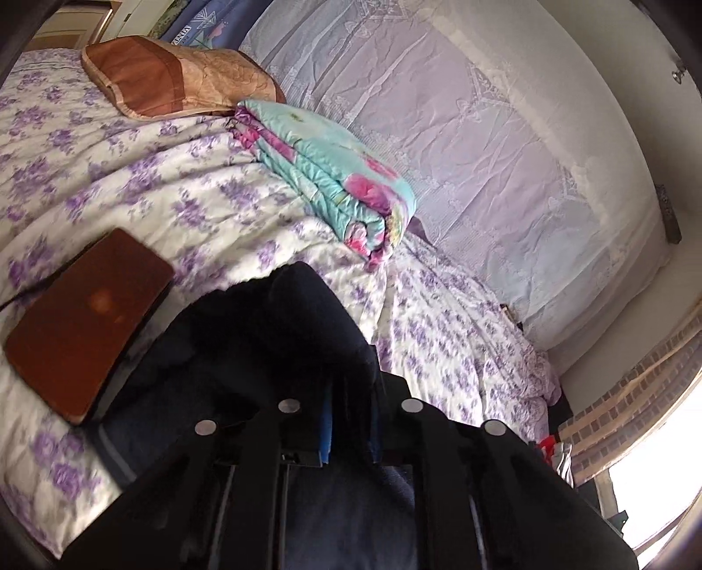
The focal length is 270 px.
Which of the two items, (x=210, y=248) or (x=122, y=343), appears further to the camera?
(x=210, y=248)

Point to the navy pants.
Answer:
(281,342)

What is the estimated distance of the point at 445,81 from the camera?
622 millimetres

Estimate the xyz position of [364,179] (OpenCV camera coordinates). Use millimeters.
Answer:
(31, -206, 484)

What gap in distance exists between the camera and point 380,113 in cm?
72.3

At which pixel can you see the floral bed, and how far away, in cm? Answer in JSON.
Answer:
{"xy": [184, 206], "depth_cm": 25.6}

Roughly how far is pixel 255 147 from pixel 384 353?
1.484 feet

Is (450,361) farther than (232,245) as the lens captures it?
Yes

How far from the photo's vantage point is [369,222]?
493 mm

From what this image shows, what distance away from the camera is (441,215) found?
0.852m

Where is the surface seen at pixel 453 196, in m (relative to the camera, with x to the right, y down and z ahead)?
(0.344, -0.300, 0.807)

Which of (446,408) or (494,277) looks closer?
(446,408)

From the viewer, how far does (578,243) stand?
71.7cm

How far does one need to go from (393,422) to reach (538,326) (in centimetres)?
108.9

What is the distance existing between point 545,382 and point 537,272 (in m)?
0.454

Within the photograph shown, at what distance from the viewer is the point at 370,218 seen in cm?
48.3

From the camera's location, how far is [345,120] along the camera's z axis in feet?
2.486

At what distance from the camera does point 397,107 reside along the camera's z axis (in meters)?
0.701

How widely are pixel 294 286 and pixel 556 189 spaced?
1009 millimetres
